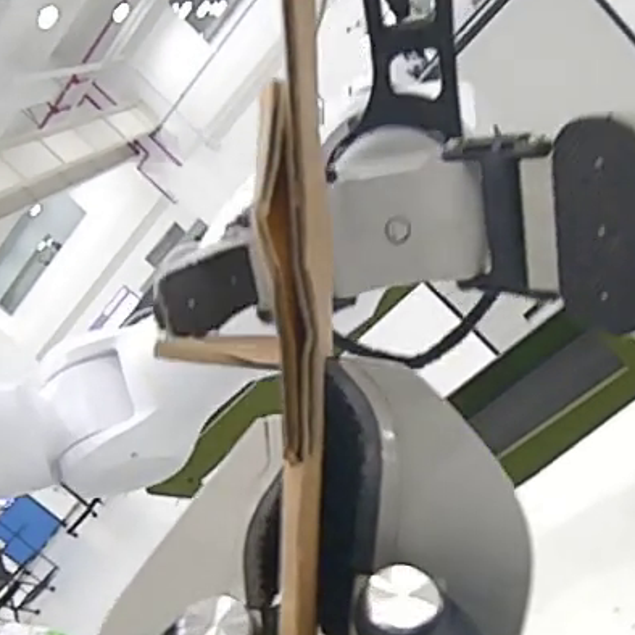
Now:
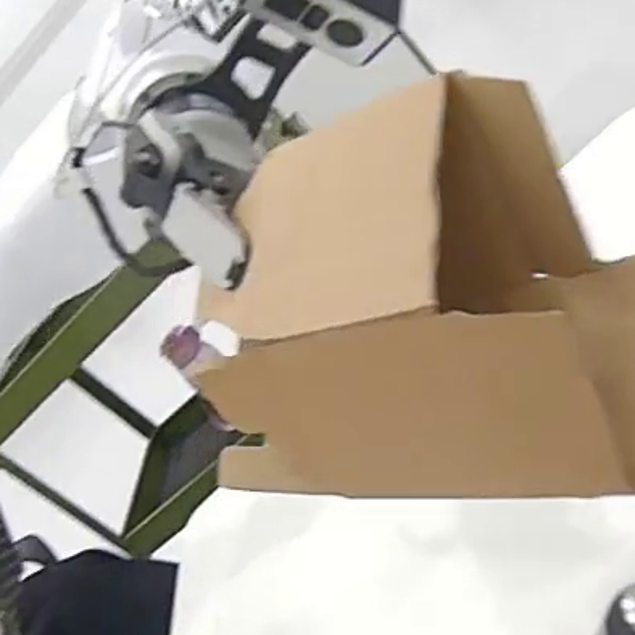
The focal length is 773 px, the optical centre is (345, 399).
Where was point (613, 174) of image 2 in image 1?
out of view
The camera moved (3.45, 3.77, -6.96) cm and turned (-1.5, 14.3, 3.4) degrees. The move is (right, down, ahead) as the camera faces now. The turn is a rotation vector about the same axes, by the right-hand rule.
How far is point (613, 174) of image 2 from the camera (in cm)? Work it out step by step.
In image 1: out of view, so can't triangulate
Depth by eye: about 57.4 cm
